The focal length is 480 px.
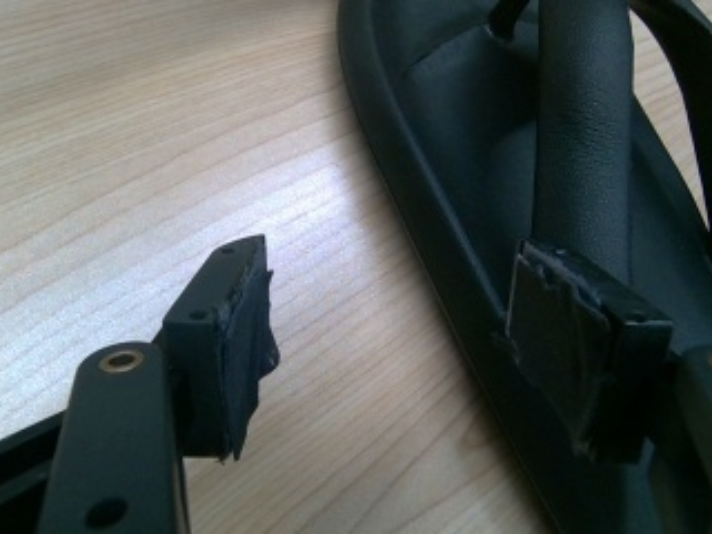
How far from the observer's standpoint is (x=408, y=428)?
0.147 m

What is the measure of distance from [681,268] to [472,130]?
3.86 inches

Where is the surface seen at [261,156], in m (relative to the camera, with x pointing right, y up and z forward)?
(-0.032, 0.037, 0.162)

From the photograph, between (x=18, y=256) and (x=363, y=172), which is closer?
(x=18, y=256)

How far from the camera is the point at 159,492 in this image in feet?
0.158

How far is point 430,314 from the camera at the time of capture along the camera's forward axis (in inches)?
6.35

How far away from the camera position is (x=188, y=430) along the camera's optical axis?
0.247 ft

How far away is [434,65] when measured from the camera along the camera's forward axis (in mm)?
181

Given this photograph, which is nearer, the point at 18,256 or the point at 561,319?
the point at 561,319

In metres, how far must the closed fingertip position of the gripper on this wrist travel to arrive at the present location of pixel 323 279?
0.046

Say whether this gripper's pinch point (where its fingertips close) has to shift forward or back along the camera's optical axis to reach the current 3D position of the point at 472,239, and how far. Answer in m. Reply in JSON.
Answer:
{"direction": "forward", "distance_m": 0.036}

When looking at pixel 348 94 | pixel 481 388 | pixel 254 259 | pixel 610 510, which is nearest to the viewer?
pixel 254 259

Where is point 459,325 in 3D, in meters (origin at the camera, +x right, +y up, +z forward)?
(0.031, -0.018, 0.148)

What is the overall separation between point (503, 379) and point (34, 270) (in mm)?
133

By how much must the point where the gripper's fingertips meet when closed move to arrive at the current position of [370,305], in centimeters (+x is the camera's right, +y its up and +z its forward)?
(-0.2, -1.1, 4.4)

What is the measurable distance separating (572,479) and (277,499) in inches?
3.05

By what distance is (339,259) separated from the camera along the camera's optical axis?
158 millimetres

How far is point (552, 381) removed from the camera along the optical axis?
8.8 cm

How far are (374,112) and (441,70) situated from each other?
1.45 inches

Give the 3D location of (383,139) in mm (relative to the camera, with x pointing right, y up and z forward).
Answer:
(9, 43, 162)

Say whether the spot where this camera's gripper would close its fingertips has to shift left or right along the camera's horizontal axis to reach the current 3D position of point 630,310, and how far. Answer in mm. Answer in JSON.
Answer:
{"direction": "right", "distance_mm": 34}

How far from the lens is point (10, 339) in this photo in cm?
12.4

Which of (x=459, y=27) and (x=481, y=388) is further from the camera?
(x=459, y=27)

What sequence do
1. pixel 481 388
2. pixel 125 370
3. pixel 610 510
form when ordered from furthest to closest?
pixel 481 388 > pixel 610 510 > pixel 125 370

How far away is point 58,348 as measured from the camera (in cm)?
12.7

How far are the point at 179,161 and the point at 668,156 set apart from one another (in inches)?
7.74

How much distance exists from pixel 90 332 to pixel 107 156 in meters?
0.055
